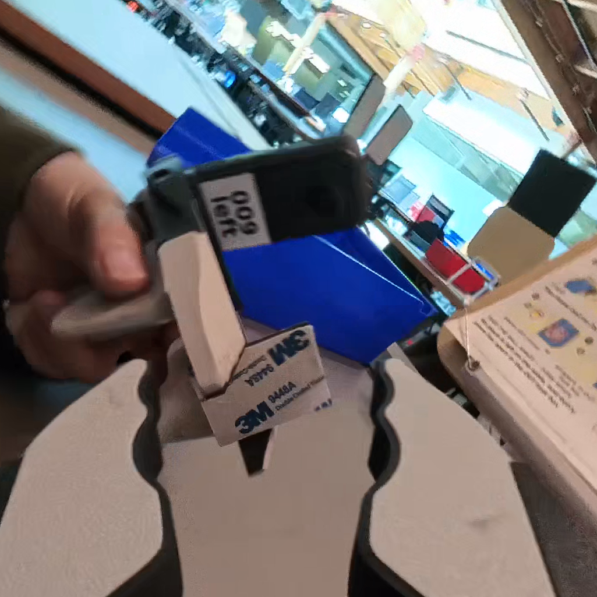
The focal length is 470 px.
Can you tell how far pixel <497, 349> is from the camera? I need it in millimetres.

It's 426 millimetres away.

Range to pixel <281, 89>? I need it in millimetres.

Somewhere near 4509 millimetres.

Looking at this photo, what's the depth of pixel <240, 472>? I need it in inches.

About 10.5 inches from the camera.

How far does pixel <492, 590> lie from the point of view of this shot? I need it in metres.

Depth: 0.062 metres.

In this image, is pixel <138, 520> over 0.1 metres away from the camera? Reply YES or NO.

NO.

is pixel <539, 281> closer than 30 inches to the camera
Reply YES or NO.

YES.

